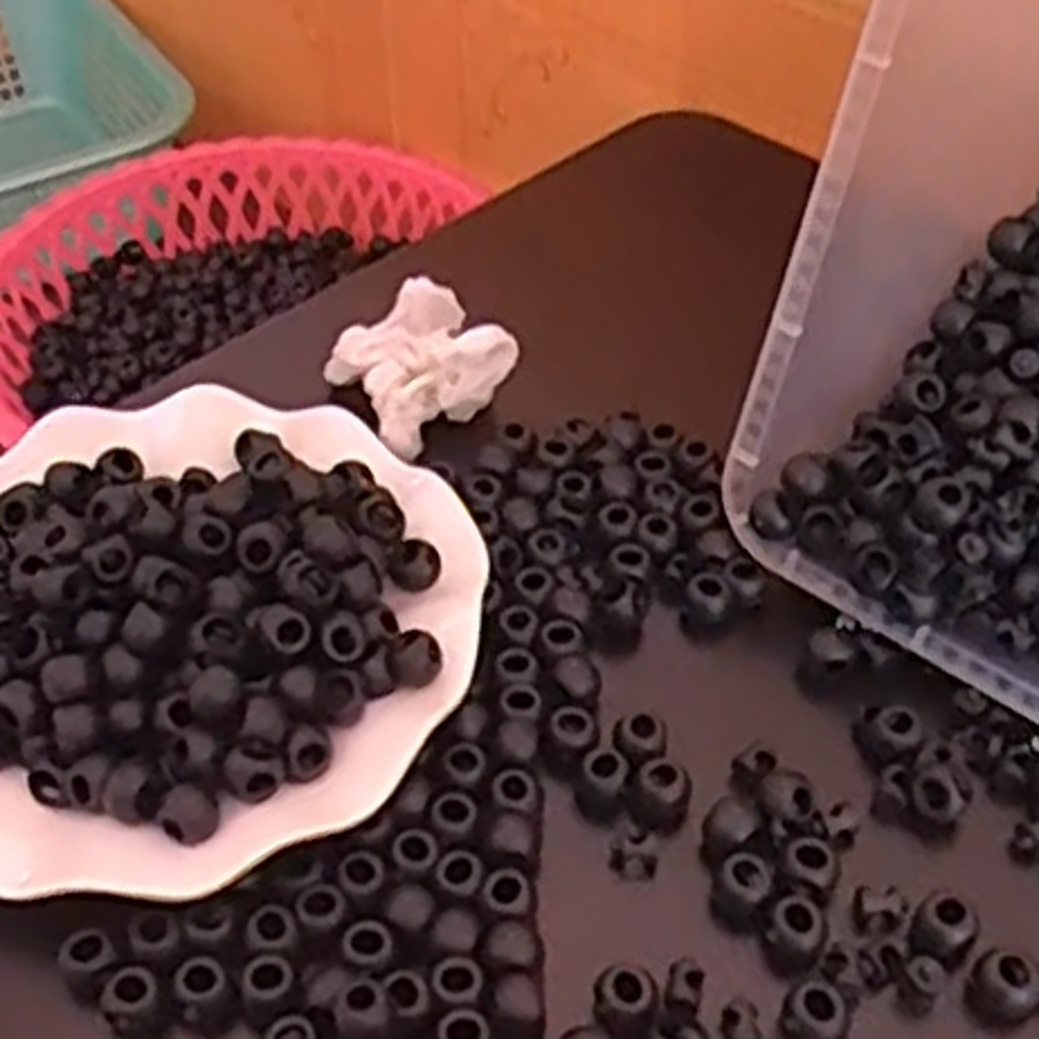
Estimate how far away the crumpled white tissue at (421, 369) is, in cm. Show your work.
Edge pixels: (385, 445), (508, 330)
Physical size ≈ 5.9 cm
Size in the image = sqrt((508 - 385)^2 + (445 - 330)^2) = 168 px
Focal length ≈ 1390 px
Depth = focal length * physical size / size in the image = 1390 * 5.9 / 168 = 48.8 cm
